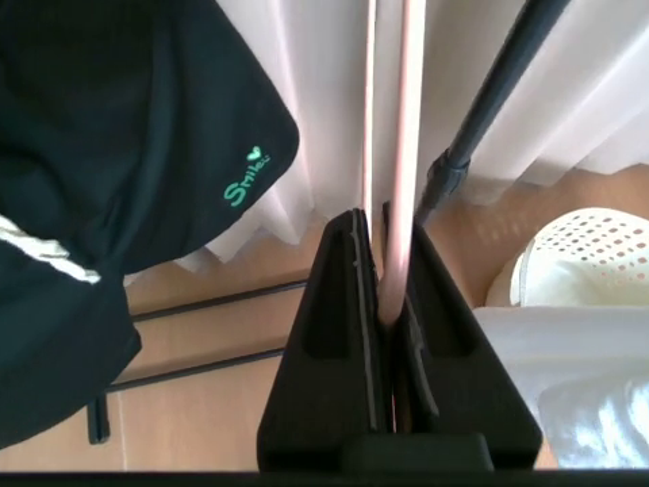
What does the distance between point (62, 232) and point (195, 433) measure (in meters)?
0.906

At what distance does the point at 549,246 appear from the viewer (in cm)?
111.4

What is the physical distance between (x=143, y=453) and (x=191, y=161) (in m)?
0.915

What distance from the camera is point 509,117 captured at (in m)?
0.867

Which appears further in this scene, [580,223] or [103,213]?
[580,223]

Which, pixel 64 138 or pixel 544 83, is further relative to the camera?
pixel 544 83

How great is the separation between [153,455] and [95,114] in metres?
1.025

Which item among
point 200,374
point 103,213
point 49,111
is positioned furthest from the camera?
point 200,374

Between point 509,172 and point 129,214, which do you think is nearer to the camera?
point 129,214

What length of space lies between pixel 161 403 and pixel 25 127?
100.2cm

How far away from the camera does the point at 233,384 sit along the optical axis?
3.764 ft

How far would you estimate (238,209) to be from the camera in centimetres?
62.9

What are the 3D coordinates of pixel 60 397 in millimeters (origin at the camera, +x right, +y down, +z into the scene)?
(-288, 168, 490)

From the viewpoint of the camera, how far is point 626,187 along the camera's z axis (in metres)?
1.293

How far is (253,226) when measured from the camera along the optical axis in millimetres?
1166

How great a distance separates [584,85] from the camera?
710 mm

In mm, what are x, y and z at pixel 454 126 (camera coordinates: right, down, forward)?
(236, -213, 798)

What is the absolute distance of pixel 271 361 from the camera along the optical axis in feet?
3.803

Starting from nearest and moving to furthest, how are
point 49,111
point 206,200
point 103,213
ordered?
1. point 49,111
2. point 103,213
3. point 206,200

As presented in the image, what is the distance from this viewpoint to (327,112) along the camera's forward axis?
0.709 m

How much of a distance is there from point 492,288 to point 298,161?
62.4cm

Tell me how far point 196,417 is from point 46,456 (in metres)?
0.372

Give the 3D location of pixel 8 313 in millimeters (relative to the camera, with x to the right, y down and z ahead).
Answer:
(-256, 56, 365)
